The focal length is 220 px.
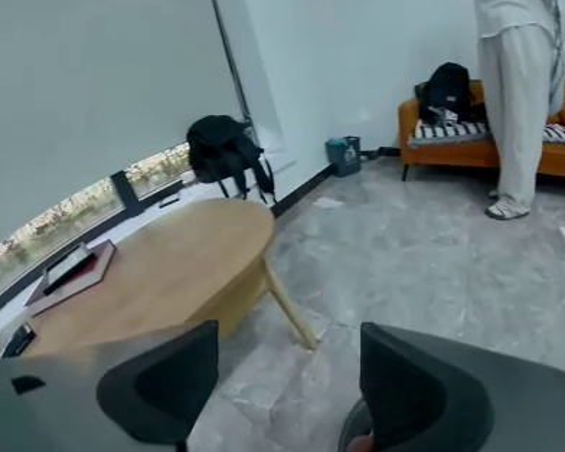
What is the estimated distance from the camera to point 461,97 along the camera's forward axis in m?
0.977

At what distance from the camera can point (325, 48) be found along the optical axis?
1510mm

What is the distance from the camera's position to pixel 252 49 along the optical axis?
3.504 ft

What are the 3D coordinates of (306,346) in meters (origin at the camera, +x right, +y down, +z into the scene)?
(0.068, 0.357, 0.601)

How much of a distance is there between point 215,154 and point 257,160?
9.10 inches

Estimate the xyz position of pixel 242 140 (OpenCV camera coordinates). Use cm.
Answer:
(-22.1, -47.3, 115.3)

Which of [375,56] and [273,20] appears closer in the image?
[273,20]

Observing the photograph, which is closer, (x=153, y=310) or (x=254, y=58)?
(x=153, y=310)

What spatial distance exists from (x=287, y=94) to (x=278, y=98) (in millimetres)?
97

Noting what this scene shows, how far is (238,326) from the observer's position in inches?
29.48

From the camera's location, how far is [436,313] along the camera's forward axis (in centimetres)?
57.4

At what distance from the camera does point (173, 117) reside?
3.297ft

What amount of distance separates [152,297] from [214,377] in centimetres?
30.2

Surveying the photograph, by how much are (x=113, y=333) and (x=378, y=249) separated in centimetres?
92.5

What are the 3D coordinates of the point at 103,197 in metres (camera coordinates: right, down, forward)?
(-0.922, -0.138, 0.945)

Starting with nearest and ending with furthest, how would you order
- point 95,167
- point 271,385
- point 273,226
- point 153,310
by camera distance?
point 153,310, point 273,226, point 271,385, point 95,167

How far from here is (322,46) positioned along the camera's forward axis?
1482mm

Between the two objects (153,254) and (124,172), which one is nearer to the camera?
(153,254)

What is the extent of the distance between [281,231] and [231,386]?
0.839 m

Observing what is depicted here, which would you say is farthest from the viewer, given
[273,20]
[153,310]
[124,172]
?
[273,20]

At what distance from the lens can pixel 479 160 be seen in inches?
37.45

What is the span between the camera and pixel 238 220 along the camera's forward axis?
0.476 meters

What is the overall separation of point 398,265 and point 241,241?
672 mm
